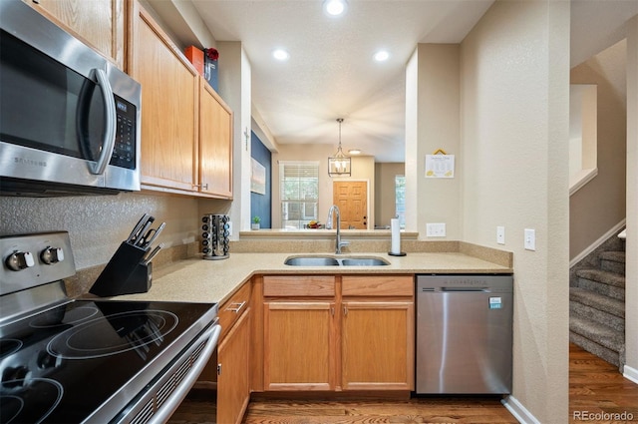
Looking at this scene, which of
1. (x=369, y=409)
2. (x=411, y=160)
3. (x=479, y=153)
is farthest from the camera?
(x=411, y=160)

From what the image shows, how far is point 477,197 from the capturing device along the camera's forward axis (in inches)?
82.4

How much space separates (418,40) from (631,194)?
191 cm

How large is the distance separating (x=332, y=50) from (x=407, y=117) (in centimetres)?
90

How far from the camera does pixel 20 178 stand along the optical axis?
0.61 meters

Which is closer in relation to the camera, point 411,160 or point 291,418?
point 291,418

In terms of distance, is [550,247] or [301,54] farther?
[301,54]

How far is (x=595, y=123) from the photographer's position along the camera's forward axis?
2.93m

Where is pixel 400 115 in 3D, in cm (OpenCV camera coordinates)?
(120, -143, 414)

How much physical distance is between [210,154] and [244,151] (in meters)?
0.61

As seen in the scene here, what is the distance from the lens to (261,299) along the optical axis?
5.67 feet

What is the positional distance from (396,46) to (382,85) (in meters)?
0.78

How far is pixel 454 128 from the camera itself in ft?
7.69

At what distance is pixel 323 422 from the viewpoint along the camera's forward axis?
63.9 inches

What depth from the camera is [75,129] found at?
0.75 m

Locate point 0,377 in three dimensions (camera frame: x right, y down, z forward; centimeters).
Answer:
(-67, 35, 59)

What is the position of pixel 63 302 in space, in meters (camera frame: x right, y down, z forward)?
(-0.96, 0.34, 1.05)

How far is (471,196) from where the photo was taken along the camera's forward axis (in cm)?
218

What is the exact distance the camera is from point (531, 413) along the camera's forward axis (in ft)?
5.03

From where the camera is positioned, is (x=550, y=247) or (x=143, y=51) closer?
(x=143, y=51)

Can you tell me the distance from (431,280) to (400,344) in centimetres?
44

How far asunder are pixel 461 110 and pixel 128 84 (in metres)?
2.32

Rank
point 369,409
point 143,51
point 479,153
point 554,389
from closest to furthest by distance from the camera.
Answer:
point 143,51
point 554,389
point 369,409
point 479,153
